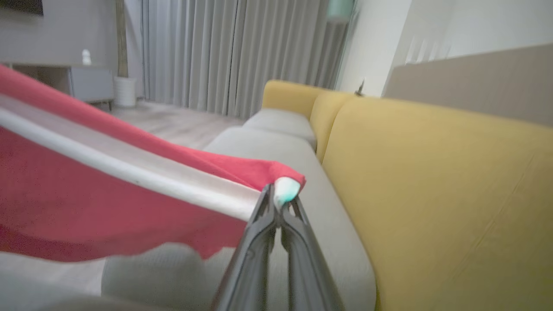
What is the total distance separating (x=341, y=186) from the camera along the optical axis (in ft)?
2.90

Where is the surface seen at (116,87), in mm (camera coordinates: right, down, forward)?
(-1961, -1042, 2538)

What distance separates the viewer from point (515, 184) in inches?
10.86

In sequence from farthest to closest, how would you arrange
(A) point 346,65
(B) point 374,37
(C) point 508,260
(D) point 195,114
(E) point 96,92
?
(D) point 195,114 > (A) point 346,65 > (E) point 96,92 > (B) point 374,37 > (C) point 508,260

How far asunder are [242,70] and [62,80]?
205.9 cm

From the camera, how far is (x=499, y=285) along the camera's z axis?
30.2 centimetres

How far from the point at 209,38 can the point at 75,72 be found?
5.784 ft

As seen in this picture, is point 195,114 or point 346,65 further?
point 195,114

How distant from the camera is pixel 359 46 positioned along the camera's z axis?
216.8cm

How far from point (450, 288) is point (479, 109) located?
0.64 meters

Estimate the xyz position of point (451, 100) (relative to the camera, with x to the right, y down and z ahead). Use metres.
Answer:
(0.673, -0.279, 0.799)

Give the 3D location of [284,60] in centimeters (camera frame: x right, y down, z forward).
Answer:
(11.0, -163.1, 306.9)

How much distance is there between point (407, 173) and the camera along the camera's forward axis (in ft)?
1.53

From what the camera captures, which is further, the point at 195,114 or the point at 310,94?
the point at 195,114

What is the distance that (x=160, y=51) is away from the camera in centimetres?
310.5

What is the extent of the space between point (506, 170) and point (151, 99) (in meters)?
4.03

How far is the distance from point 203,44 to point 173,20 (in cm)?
52.5

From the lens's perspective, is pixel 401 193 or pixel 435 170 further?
pixel 401 193

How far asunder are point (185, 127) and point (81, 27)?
4.857 feet

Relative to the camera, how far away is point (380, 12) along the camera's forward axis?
5.645ft

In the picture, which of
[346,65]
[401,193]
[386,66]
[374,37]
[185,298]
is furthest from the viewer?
[346,65]

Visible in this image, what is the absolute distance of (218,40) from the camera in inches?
118.85

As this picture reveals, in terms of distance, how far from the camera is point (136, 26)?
9.454 feet
